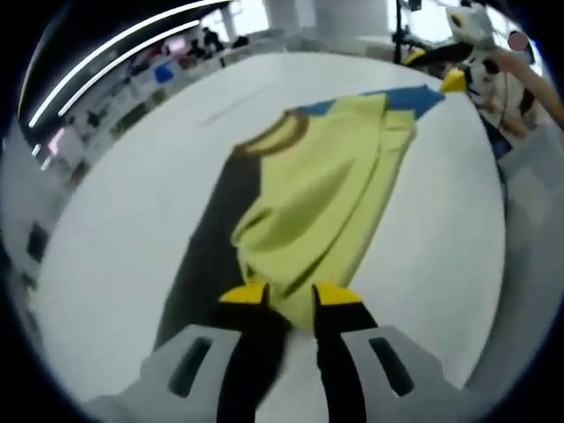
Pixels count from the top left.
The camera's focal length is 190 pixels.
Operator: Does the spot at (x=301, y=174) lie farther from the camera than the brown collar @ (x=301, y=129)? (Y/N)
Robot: N
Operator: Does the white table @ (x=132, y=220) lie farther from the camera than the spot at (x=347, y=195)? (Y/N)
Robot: Y
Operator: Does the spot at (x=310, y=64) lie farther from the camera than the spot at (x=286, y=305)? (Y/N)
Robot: Y
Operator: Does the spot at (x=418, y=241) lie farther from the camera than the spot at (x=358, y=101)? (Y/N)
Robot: N
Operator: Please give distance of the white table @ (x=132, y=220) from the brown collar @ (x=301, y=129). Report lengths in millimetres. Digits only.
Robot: 309
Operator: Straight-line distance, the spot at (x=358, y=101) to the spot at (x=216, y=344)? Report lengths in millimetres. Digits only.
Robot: 327
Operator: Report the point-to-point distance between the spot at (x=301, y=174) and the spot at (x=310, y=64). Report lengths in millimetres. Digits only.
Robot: 586
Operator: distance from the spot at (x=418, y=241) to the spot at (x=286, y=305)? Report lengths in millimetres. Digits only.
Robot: 134
